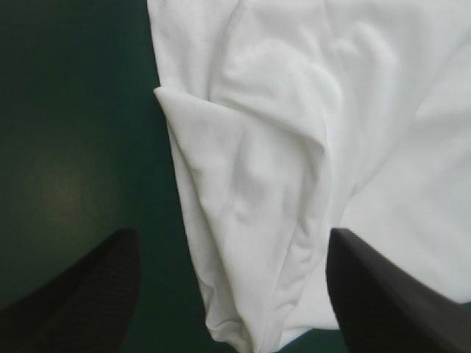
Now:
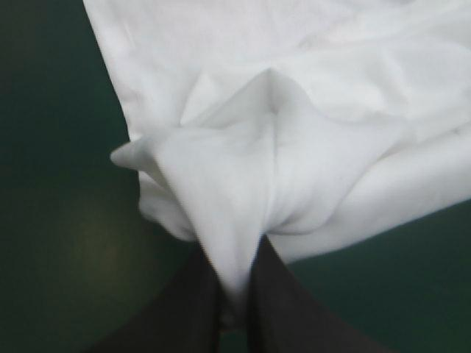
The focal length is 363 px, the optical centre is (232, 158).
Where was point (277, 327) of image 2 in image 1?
on the gripper
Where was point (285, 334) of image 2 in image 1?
on the gripper
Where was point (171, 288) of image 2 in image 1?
on the gripper
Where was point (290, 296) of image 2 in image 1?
on the gripper
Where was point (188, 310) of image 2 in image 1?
on the gripper
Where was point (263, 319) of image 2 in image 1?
on the gripper
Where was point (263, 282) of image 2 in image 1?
on the gripper
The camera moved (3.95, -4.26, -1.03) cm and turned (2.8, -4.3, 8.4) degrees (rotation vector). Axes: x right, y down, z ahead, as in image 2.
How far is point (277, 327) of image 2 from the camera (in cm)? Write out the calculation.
Match in image 1: it moves with the camera, so can't triangulate
Estimated depth: about 6.5 cm
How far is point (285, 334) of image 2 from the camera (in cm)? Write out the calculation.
Match in image 1: it moves with the camera, so can't triangulate
Estimated depth: about 6.3 cm
